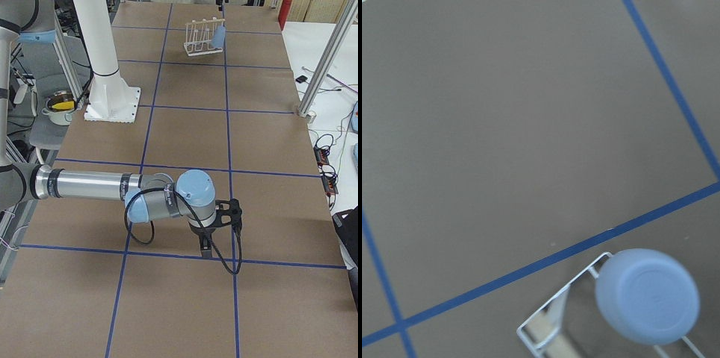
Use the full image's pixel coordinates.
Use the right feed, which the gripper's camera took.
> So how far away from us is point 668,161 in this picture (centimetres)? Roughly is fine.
Looks like 39 cm.
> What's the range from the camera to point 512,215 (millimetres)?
Around 403 mm.
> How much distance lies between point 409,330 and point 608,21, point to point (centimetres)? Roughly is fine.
Best guess: 43 cm.
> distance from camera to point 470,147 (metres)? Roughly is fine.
Estimated at 0.42 m.
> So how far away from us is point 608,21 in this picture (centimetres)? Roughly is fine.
Roughly 42 cm.
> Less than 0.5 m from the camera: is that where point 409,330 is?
Yes
